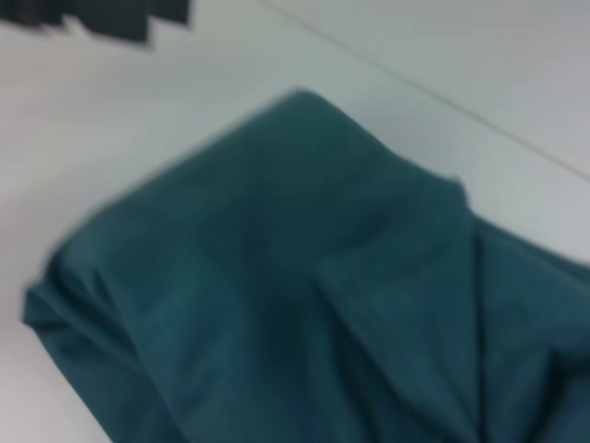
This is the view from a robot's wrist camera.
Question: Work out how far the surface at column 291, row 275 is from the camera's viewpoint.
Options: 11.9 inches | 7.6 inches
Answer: 11.9 inches

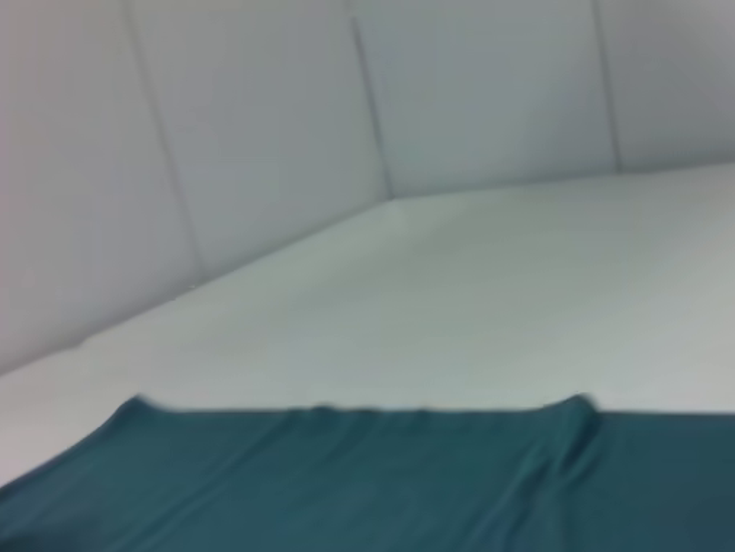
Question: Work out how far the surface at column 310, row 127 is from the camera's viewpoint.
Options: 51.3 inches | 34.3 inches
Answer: 51.3 inches

